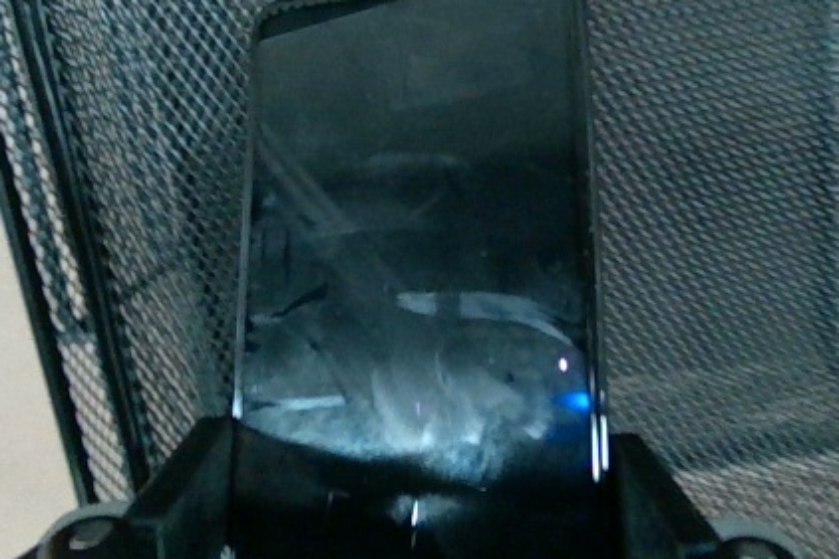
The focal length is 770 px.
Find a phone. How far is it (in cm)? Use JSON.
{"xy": [420, 313], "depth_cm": 14.4}
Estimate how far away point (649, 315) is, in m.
0.323
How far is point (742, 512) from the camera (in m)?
0.250
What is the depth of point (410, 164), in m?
0.151
